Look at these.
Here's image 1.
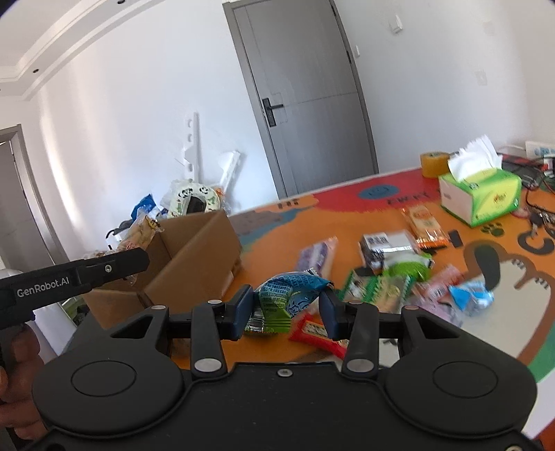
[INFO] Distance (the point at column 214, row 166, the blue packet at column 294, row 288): 195.3 centimetres
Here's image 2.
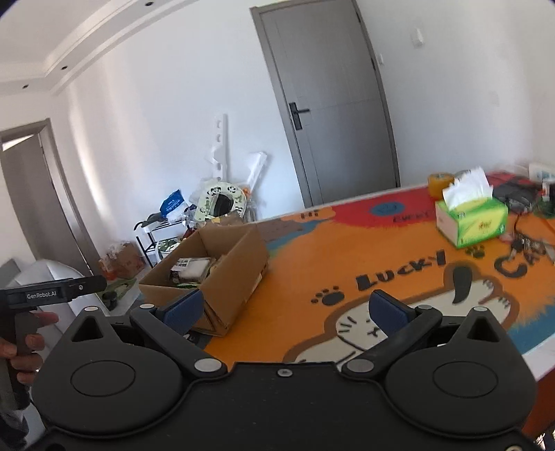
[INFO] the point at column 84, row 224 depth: 222.6 centimetres
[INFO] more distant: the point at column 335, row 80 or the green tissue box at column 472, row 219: the point at column 335, row 80
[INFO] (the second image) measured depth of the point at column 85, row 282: 20.6 centimetres
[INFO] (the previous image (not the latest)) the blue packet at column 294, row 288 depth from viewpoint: 12.4 centimetres
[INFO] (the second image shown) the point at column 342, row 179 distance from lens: 208.6 centimetres
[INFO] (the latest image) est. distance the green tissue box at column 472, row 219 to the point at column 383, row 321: 37.9 centimetres
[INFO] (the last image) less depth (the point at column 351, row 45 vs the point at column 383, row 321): the point at column 383, row 321
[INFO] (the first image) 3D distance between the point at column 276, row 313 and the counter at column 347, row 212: 39.7 centimetres
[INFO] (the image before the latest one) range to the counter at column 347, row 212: 49.1 centimetres
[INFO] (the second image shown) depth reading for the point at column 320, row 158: 202.0 centimetres
